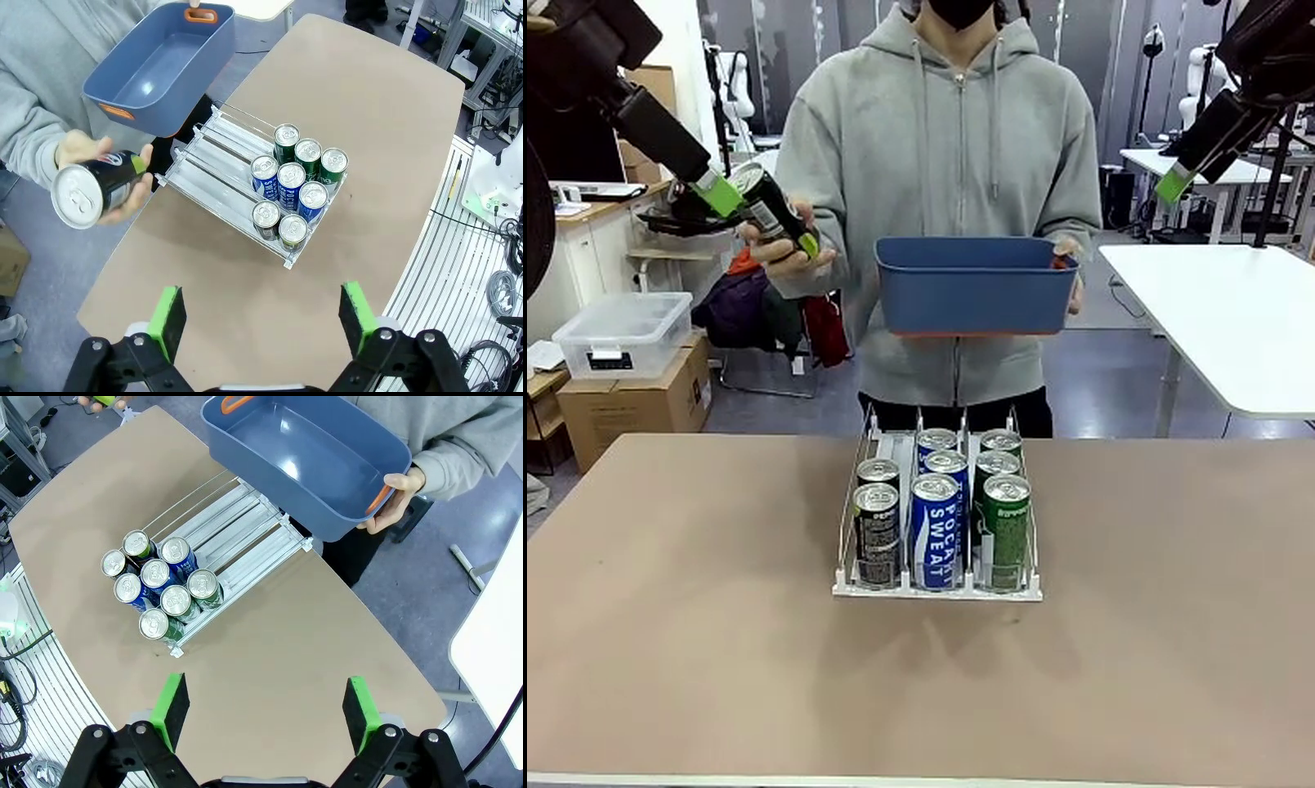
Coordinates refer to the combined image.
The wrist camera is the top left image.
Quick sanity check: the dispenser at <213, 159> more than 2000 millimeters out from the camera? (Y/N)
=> N.
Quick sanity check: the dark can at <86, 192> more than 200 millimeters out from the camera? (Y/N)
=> Y.
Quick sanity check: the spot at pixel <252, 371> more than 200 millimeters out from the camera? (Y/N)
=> Y.
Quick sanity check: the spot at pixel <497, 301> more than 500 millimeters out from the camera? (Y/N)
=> Y.
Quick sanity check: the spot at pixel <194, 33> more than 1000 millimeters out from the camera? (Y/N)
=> N.
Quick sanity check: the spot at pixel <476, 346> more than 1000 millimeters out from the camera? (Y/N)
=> N.
